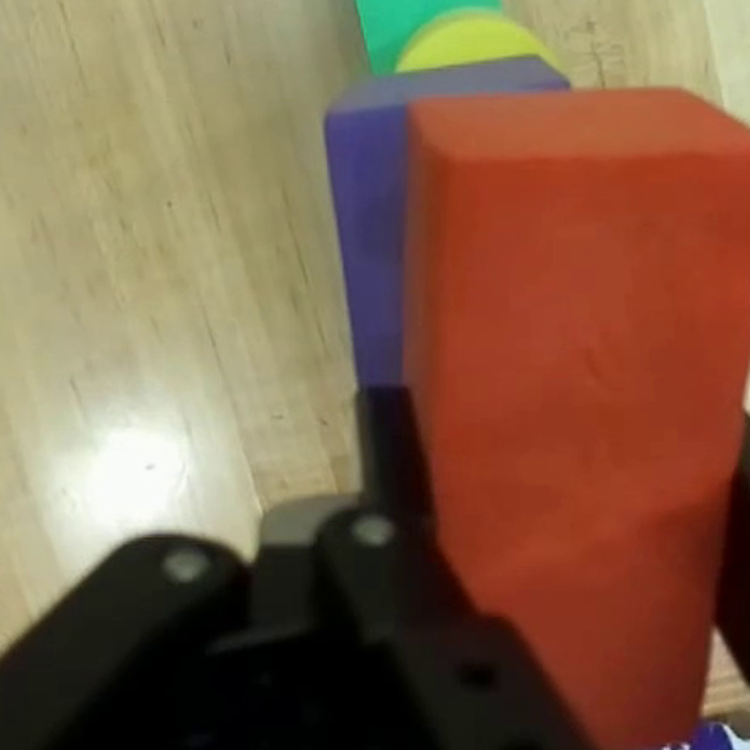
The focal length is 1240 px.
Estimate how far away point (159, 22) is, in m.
0.406
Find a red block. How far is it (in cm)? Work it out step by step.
Location: (585, 192)
Opposite edges: (417, 412), (742, 423)
Span in pixels = sqrt((742 - 417)^2 + (423 - 412)^2) = 325 px
Real span ≈ 3.6 cm
Distance from the camera = focal length * real span / span in pixels = 1240 * 3.6 / 325 = 13.7 cm
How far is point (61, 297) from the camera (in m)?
0.434
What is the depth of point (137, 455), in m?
0.449
